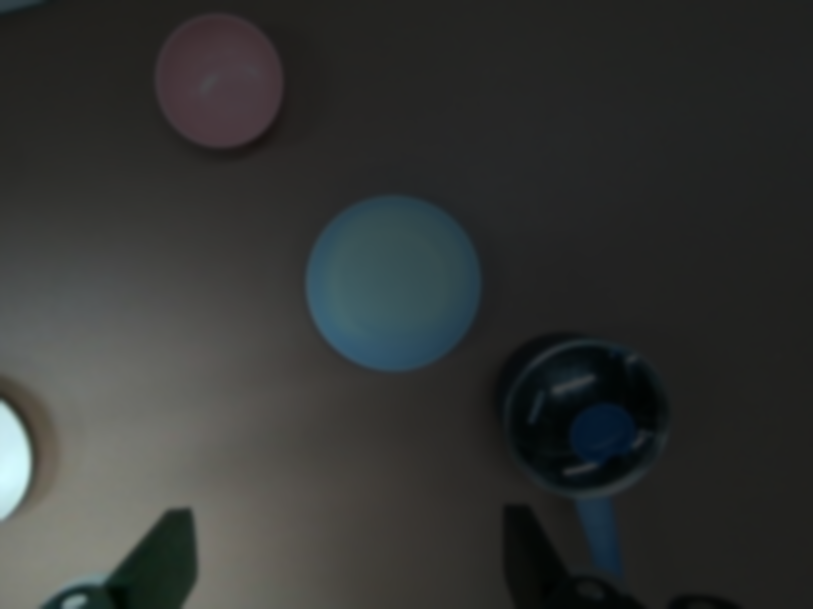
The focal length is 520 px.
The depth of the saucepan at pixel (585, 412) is 20.4 inches.
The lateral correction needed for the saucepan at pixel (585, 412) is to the right.
